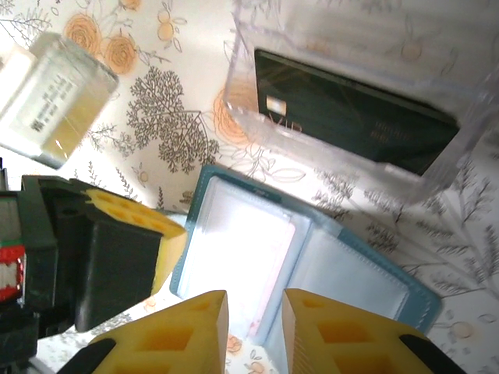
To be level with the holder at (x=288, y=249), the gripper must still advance 3 inches.
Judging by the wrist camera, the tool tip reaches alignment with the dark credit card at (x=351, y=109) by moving up.
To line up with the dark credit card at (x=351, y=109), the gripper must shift right.
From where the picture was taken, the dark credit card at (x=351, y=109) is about 5 inches away.
